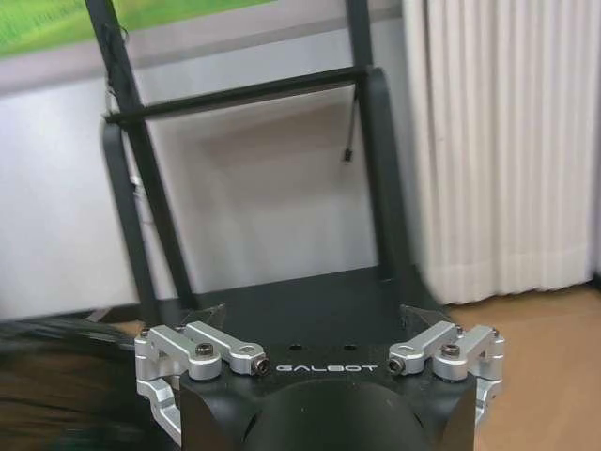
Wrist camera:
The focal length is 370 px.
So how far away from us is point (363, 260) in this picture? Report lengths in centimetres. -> 104.5 cm
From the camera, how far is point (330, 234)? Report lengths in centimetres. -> 102.6 cm
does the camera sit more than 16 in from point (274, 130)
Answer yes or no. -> yes
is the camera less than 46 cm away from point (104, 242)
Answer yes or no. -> no
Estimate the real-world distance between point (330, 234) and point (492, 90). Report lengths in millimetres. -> 513 mm
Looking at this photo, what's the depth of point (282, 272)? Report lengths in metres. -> 1.065 m
